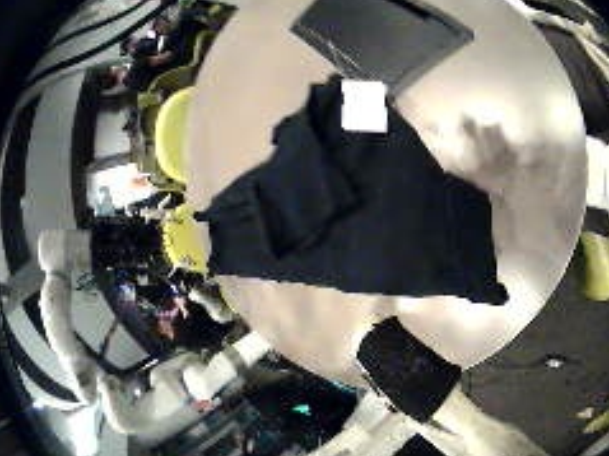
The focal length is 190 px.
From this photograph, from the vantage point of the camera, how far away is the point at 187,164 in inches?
24.08

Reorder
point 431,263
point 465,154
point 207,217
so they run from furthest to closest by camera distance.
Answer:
point 207,217 > point 431,263 > point 465,154

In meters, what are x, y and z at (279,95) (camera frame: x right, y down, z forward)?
(-0.045, -0.205, 0.268)

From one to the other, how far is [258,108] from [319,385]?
0.732 meters

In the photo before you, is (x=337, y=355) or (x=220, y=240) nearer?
(x=337, y=355)

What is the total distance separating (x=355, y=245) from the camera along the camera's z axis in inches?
8.64

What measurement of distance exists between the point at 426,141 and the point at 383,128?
1.86 inches

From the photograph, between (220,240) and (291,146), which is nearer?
(291,146)

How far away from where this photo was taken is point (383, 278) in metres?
0.197

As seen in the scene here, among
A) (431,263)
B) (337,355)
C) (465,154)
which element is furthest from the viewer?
(337,355)

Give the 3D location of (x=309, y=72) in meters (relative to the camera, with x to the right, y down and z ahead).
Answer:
(-0.001, -0.213, 0.223)

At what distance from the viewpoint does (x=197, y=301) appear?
1529 millimetres

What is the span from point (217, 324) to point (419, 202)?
187.9 centimetres

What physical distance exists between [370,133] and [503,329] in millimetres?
252

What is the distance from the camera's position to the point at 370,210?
0.650ft

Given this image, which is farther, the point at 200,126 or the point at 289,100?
the point at 200,126

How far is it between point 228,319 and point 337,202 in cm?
177.1

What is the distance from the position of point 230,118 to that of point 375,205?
1.176 ft

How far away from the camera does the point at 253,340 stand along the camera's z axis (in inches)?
23.33

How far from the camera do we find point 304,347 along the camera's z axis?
374 millimetres

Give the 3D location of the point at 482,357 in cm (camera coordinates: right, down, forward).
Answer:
(20.5, 15.2, 13.2)

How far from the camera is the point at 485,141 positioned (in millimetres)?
114

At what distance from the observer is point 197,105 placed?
0.487 meters
